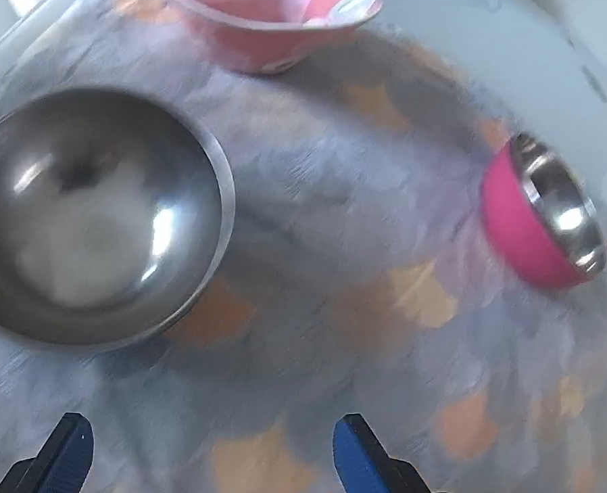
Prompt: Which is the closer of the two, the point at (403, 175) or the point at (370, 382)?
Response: point at (370, 382)

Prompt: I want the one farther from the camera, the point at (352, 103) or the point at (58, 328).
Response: point at (352, 103)

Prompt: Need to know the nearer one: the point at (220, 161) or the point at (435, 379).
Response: point at (220, 161)

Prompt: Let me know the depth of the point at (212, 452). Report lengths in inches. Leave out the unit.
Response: 7.2

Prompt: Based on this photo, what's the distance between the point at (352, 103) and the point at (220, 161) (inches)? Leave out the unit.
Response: 6.5

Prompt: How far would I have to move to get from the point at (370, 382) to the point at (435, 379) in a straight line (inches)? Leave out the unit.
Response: 2.0

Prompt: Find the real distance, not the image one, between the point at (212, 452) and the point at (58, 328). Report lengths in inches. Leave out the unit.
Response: 3.9

